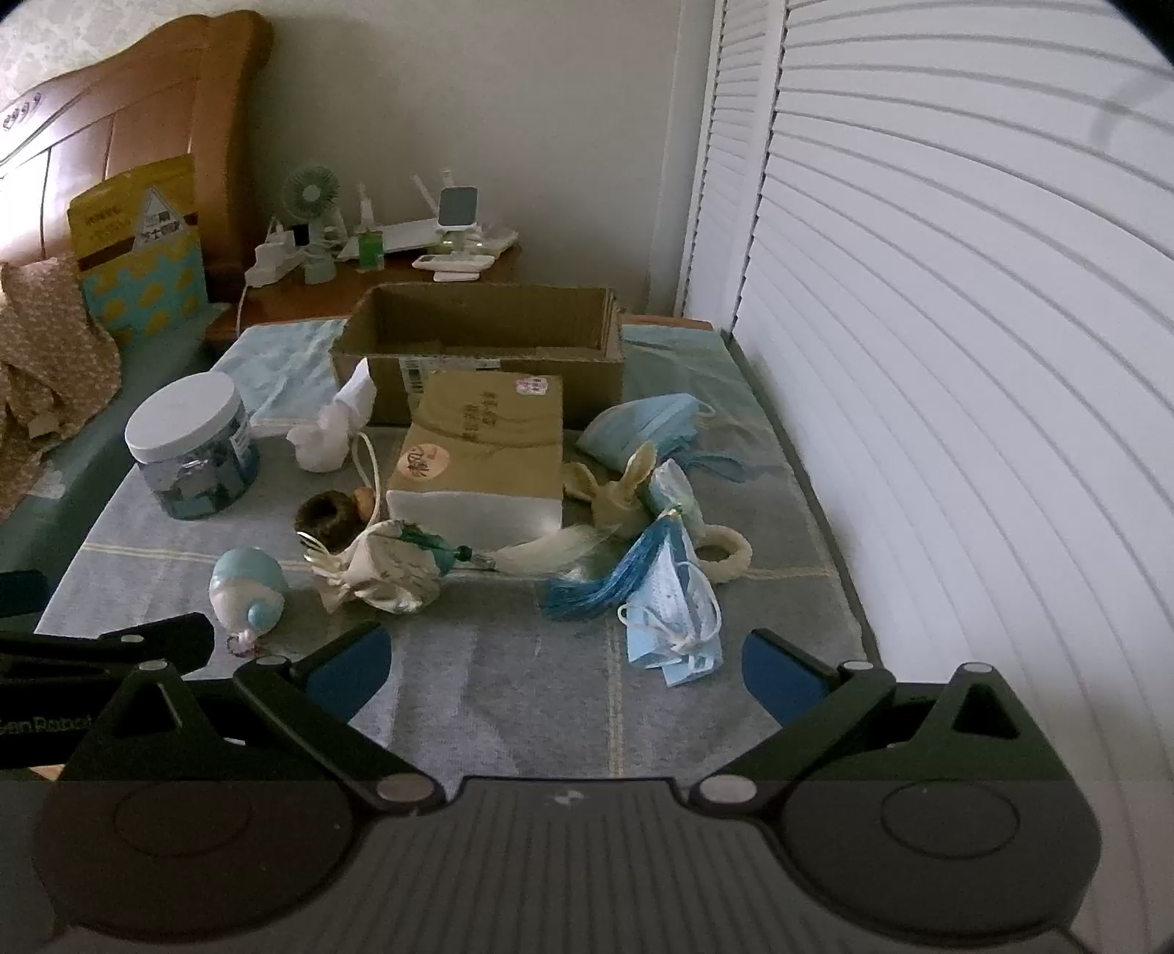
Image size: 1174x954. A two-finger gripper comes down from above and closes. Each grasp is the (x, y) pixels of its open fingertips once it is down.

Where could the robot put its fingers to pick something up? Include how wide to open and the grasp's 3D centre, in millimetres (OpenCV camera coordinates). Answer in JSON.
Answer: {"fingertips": [[212, 617], [302, 593]], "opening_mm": 61, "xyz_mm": [-180, 58, 275]}

